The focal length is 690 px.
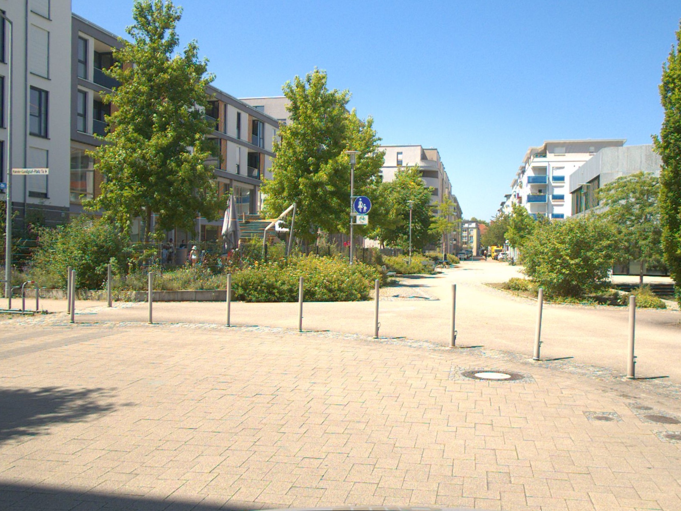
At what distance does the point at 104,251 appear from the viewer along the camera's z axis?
748 inches

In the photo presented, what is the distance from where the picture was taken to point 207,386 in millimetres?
7755

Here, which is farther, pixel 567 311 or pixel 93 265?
pixel 93 265

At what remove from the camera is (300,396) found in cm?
737

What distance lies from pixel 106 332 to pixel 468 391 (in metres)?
7.31

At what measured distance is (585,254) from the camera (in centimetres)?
2121

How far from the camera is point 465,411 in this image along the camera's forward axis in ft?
21.6

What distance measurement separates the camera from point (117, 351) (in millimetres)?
10303

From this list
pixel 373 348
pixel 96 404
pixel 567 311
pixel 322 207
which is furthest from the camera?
pixel 322 207

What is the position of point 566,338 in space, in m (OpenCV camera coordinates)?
(4.00, 1.40, 12.11)

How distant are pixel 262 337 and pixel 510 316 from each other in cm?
641

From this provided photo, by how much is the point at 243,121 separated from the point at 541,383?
179 feet

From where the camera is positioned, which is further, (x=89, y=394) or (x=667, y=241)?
(x=667, y=241)

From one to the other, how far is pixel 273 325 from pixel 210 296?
236 inches

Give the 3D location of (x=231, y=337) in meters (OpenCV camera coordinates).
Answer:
(-1.85, 1.34, 11.77)

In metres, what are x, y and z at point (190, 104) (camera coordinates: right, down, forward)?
(-4.77, -4.56, 21.91)

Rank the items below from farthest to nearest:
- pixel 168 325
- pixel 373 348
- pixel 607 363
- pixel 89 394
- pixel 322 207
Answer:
1. pixel 322 207
2. pixel 168 325
3. pixel 373 348
4. pixel 607 363
5. pixel 89 394

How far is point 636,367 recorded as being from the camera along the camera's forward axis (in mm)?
8408

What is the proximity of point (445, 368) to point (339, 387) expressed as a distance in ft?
6.10

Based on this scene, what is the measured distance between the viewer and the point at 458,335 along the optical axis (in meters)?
12.1

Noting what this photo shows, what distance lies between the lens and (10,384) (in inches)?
316

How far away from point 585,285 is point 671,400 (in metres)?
15.4

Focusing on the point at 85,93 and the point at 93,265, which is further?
the point at 85,93
